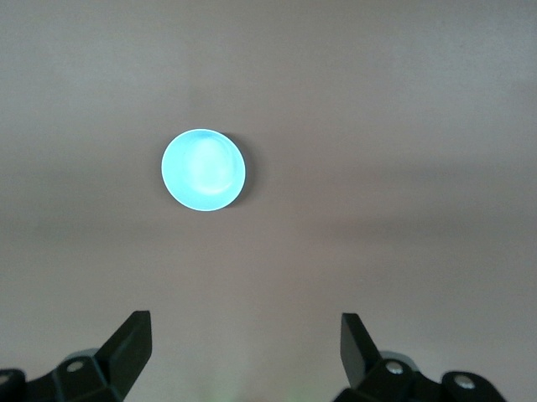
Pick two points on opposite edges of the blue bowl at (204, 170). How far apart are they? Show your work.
Physical span ≈ 12.4 cm
Edges: (161, 170), (246, 170)
Span in pixels = 246 − 161 = 85 px
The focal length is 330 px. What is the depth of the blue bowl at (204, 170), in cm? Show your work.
Depth = focal length × physical span ÷ span in pixels = 330 × 12.4 ÷ 85 = 48.1 cm
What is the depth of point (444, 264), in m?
0.546
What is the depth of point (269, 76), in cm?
47.1
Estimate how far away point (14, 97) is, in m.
0.486
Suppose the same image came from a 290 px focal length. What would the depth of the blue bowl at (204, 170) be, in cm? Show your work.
Depth = focal length × physical span ÷ span in pixels = 290 × 12.4 ÷ 85 = 42.3 cm
